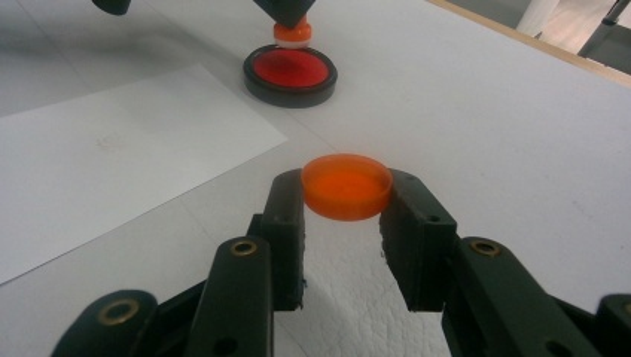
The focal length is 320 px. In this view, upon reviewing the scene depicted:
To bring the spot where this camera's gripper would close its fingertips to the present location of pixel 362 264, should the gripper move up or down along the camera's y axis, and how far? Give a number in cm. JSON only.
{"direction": "down", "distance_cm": 3.3}

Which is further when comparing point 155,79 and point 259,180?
point 155,79

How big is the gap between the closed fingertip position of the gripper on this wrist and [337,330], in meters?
0.057

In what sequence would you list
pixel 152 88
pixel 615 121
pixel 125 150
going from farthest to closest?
pixel 615 121, pixel 152 88, pixel 125 150

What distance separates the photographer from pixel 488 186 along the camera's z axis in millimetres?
195

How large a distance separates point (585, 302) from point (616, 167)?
0.426 ft

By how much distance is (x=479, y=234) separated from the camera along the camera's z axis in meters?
0.170

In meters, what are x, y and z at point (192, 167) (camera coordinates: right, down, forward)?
(-0.067, -0.006, 0.177)

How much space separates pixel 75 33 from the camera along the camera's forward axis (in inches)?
9.95

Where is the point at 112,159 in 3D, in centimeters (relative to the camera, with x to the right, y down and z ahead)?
(-10.9, -1.0, 17.4)

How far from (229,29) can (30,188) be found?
20.5 centimetres

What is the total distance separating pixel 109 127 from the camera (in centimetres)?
19.0

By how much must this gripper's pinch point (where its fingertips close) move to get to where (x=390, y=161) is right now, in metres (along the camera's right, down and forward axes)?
(0.038, -0.017, 0.087)

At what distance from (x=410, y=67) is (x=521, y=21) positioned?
1497mm

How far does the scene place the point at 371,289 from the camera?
0.142 meters

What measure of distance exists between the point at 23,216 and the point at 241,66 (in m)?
0.168

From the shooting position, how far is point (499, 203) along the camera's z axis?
0.187 metres

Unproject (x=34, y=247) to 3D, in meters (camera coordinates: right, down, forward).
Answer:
(-0.119, 0.030, 0.136)

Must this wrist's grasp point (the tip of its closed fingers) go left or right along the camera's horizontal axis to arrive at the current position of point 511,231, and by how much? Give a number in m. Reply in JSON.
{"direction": "right", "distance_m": 0.097}

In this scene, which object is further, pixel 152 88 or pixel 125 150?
pixel 152 88

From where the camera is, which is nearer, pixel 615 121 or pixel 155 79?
pixel 155 79

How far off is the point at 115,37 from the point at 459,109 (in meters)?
0.277

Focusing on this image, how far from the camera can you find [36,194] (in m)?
0.153

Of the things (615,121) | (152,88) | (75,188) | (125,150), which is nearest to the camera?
(75,188)

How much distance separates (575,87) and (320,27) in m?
0.245

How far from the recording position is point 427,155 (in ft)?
0.681

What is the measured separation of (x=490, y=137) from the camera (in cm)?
22.9
